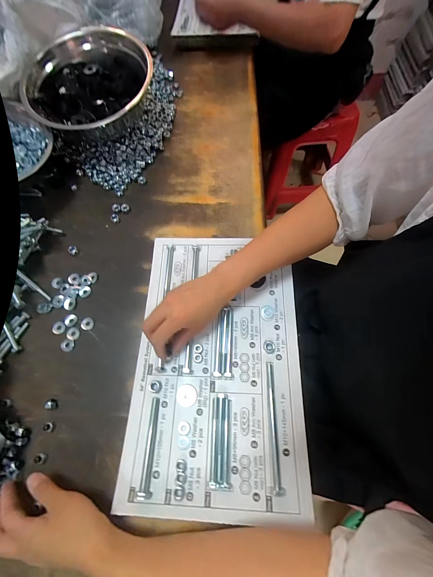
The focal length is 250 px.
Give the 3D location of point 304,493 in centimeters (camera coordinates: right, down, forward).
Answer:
(10.6, 24.8, 30.6)

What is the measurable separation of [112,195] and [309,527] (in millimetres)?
607

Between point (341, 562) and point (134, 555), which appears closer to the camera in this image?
point (341, 562)

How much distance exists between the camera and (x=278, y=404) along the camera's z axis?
1.148 ft

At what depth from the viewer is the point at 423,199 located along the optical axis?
0.24 m

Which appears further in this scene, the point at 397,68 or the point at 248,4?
the point at 397,68

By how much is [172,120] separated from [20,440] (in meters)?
0.67

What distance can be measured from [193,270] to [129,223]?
171mm

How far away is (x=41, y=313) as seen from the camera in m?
0.43

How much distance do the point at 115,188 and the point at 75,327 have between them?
0.29m

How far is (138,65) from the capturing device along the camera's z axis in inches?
20.42

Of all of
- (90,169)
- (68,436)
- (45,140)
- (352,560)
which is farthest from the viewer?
(90,169)

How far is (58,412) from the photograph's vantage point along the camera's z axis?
0.37 m

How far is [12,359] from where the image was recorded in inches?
15.59

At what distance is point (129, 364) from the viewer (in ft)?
1.28

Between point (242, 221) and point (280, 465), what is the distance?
391 mm

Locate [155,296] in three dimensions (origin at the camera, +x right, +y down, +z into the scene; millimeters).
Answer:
(-102, 14, 424)

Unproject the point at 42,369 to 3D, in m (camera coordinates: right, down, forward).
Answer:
(-0.270, 0.126, 0.393)

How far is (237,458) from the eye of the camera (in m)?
0.33

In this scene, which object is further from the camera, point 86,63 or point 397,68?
point 397,68

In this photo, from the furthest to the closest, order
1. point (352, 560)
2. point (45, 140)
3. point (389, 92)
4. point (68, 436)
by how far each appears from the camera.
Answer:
point (389, 92) → point (45, 140) → point (68, 436) → point (352, 560)

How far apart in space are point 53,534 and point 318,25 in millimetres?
982

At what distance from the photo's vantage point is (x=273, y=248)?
362 millimetres
